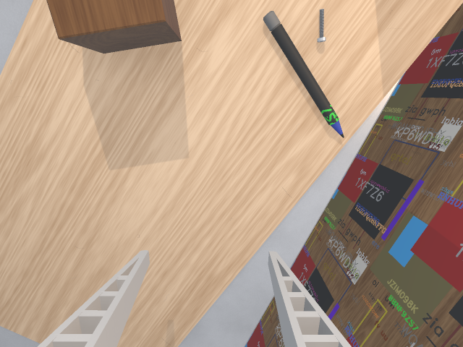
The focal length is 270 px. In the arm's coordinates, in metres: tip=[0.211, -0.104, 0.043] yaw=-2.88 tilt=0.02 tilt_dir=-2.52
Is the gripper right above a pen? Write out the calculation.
Pen: pixel (302, 70)
Going straight down, the gripper lands at: (212, 215)
Gap right in the image ≈ 0.062 m
Gap up in the image ≈ 0.113 m
Image right, in the arm's axes = (cos(yaw), sin(yaw)) = (cos(-2.88), sin(-2.88)) = (-0.966, -0.259)
Image up, in the arm's axes = (-sin(yaw), cos(yaw)) = (0.259, -0.966)
Move = gap right * image right + gap up * image up = 0.062 * (-0.966, -0.259) + 0.113 * (0.259, -0.966) = (-0.031, -0.125) m
Target = tip + move = (0.211, -0.104) + (-0.031, -0.125) = (0.180, -0.229) m
Distance to move = sqrt((-0.031)^2 + (-0.125)^2) = 0.129 m
Lined up (within 0.02 m)? 0.129 >= 0.02, so no
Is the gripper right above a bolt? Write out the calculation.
Bolt: pixel (321, 27)
Going straight down, the gripper lands at: (212, 215)
Gap right in the image ≈ 0.074 m
Gap up in the image ≈ 0.141 m
Image right, in the arm's axes = (cos(yaw), sin(yaw)) = (cos(-2.88), sin(-2.88)) = (-0.966, -0.259)
Image up, in the arm's axes = (-sin(yaw), cos(yaw)) = (0.259, -0.966)
Move = gap right * image right + gap up * image up = 0.074 * (-0.966, -0.259) + 0.141 * (0.259, -0.966) = (-0.035, -0.155) m
Target = tip + move = (0.211, -0.104) + (-0.035, -0.155) = (0.176, -0.259) m
Distance to move = sqrt((-0.035)^2 + (-0.155)^2) = 0.159 m
Lined up (within 0.02 m)? 0.159 >= 0.02, so no
